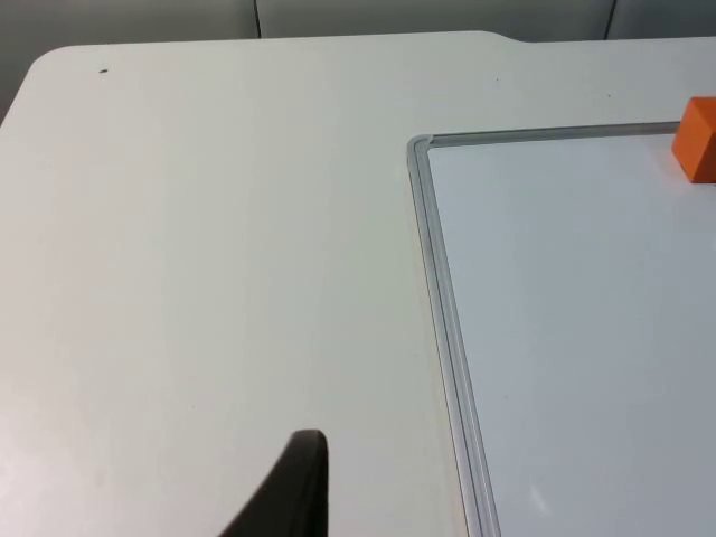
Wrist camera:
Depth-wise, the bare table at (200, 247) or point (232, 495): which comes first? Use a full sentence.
When the bare table at (200, 247) and point (232, 495) are compared by distance to the camera, the closer is point (232, 495).
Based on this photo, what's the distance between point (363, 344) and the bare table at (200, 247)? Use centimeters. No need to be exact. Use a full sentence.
The direct distance between point (363, 344) and the bare table at (200, 247) works out to 15 cm.
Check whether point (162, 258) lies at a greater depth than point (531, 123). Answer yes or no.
No
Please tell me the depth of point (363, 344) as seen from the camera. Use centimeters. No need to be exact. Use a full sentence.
In this image, the depth of point (363, 344) is roughly 46 cm.
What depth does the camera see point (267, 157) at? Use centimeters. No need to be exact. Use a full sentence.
Point (267, 157) sits 60 cm from the camera.
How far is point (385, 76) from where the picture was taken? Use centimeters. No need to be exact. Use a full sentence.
From the lens, point (385, 76) is about 68 cm away.
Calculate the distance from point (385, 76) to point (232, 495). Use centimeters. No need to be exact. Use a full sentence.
The distance of point (385, 76) from point (232, 495) is about 45 cm.
